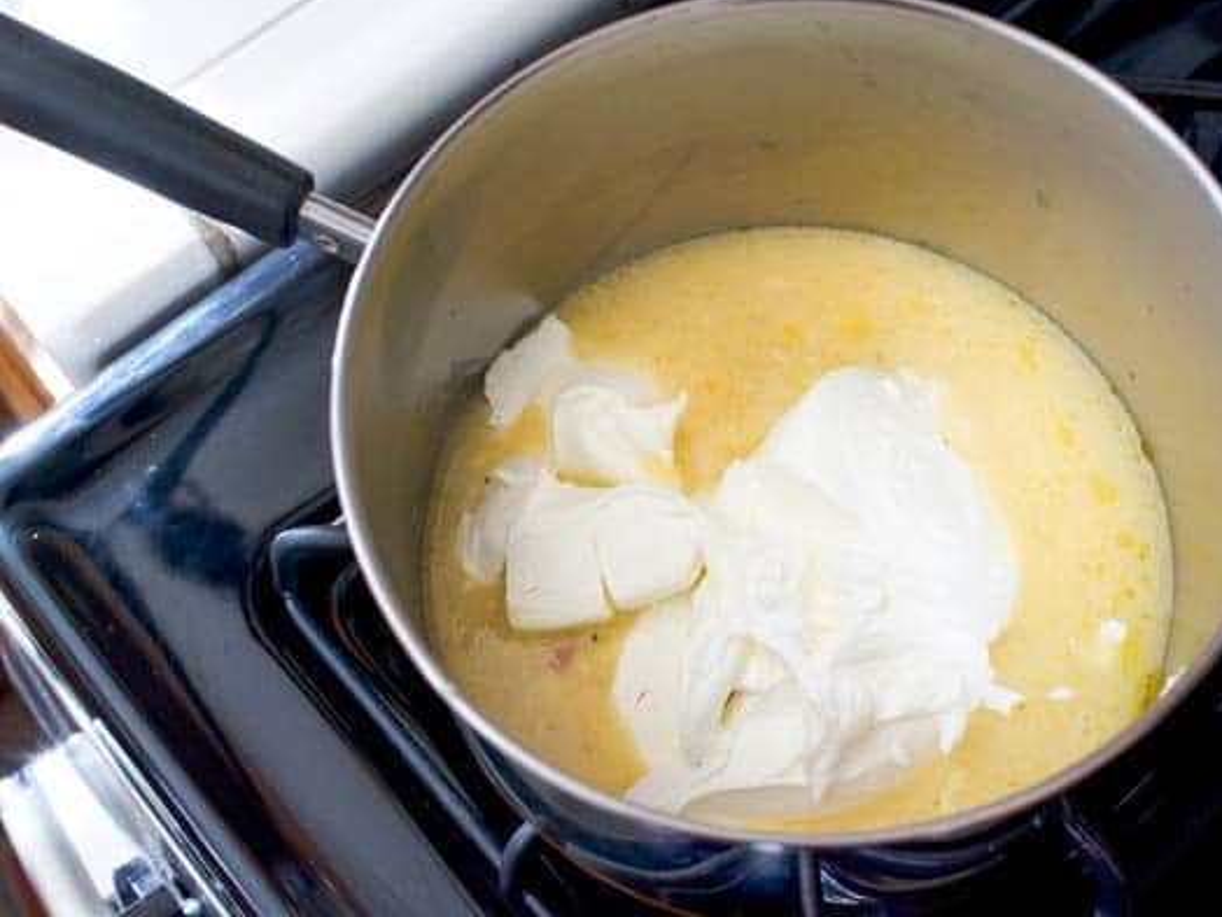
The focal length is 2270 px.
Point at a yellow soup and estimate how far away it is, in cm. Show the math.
Position in the image: (742, 390)
Edges: (448, 453), (1162, 523)
Size in pixels = √((1162 - 448)² + (523 - 453)²) = 717 px
Physical size ≈ 18.5 cm
Distance from the camera = focal length · physical size / size in pixels = 2270 · 18.5 / 717 = 58.6 cm
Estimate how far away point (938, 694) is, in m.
0.53
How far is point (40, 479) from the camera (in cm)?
52.8
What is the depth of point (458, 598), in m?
0.57
